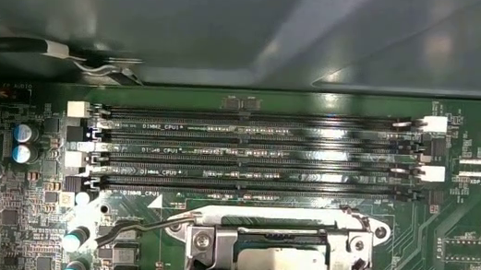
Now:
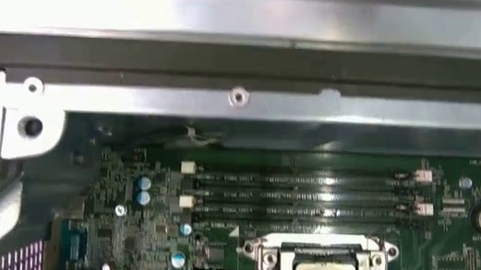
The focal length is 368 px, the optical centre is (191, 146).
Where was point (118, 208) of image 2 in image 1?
out of view
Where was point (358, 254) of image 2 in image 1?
[331, 236]
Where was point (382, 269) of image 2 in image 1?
[364, 256]
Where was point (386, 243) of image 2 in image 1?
[372, 221]
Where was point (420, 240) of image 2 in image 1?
[422, 217]
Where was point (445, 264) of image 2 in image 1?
[455, 248]
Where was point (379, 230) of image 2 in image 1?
[364, 202]
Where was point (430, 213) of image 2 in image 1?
[440, 178]
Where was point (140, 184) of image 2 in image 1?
[17, 135]
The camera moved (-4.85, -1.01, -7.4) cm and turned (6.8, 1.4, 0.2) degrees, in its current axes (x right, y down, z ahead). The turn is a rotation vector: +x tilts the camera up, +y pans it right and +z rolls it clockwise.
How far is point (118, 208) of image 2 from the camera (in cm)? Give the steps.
Same point in image 1: out of view, so can't triangulate
Estimated depth ≈ 23.5 cm
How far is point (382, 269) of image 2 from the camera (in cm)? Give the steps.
Same point in image 1: (364, 256)
Lens distortion: small
Without the rotation = (364, 256) rotated by (-6.8, -1.4, -0.2) degrees = (361, 303)
Disparity in y = 303 − 269 = 34 px
Pixels from centre = 303 − 146 = 157 px
Depth = (focal length × move down − pixels from centre × move ahead) ÷ disparity = (368 × (-1.01) − 157 × (-7.4)) ÷ 34 = (-371.68 − (-1161.8)) ÷ 34 = 790.12 ÷ 34 = 23.2 cm
